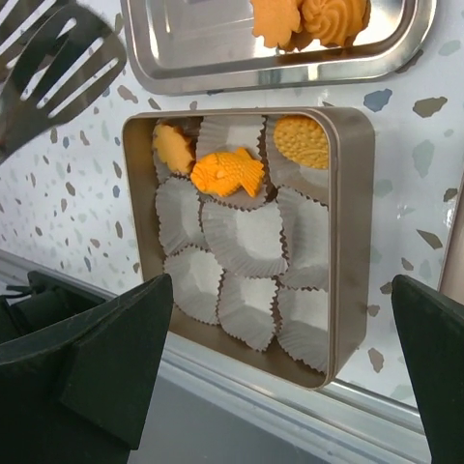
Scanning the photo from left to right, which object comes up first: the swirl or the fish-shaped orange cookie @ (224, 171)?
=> the fish-shaped orange cookie
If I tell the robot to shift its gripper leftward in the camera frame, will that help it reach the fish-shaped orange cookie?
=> yes
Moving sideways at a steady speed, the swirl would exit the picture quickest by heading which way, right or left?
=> right
